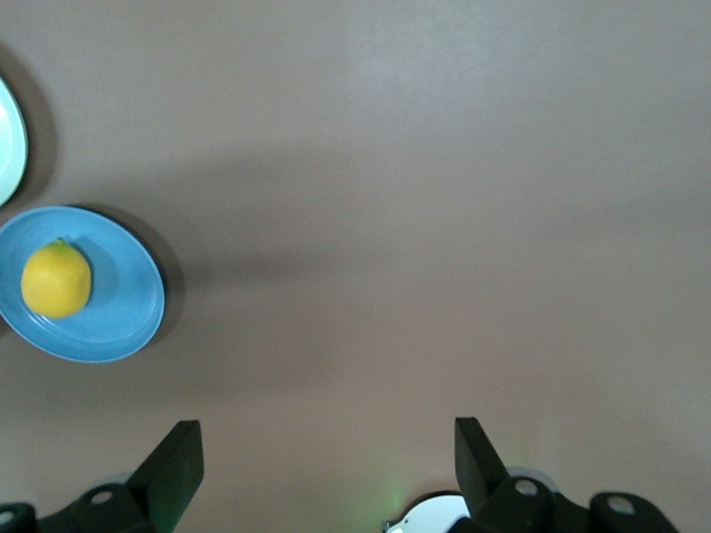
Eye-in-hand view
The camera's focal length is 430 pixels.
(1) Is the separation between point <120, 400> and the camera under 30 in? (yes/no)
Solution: Yes.
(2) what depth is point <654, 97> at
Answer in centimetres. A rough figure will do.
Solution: Approx. 46 cm.
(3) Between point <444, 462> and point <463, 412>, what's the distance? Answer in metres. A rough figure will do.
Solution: Approx. 0.09 m.
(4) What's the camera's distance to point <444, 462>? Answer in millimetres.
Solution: Approx. 637 mm.
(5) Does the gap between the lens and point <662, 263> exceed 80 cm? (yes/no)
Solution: No.
